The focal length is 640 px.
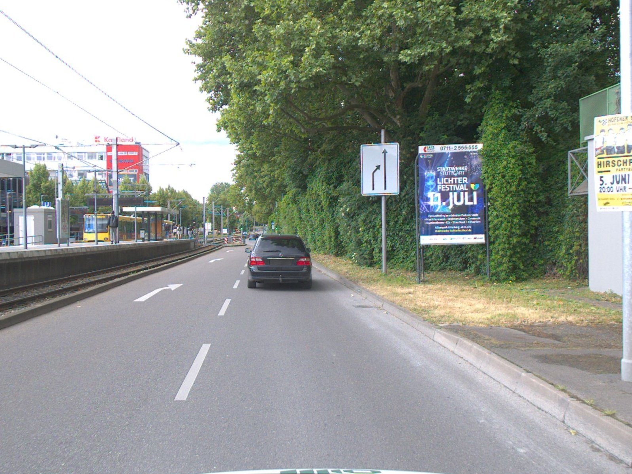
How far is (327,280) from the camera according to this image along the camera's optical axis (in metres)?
20.7

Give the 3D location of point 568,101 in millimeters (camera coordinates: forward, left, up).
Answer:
(18421, -7217, 3687)

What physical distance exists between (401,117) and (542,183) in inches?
257

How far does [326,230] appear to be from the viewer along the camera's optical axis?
35.2 metres

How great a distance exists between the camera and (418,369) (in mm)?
7266

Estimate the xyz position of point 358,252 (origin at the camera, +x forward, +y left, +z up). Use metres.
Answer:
(25.10, -1.66, -0.60)

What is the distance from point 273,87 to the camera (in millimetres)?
19858

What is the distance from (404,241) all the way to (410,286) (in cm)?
718

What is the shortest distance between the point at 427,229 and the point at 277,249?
443cm

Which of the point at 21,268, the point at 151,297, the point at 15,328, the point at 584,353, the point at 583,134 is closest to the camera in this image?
the point at 584,353

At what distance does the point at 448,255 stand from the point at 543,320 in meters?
12.3

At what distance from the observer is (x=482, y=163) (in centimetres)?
1781

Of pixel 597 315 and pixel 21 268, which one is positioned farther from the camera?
pixel 21 268

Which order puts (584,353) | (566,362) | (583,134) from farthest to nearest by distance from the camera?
(583,134) > (584,353) > (566,362)

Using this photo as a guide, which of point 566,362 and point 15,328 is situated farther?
point 15,328

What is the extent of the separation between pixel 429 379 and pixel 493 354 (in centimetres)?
95

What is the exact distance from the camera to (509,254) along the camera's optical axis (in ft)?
58.0

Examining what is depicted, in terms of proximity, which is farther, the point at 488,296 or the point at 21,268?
the point at 21,268

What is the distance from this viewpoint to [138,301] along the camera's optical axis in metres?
14.0

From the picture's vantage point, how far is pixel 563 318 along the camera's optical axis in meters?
9.80

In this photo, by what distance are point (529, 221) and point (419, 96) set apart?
415 inches

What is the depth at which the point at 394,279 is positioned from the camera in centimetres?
1779

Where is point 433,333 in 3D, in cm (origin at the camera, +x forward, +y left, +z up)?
(951, -174, -137)
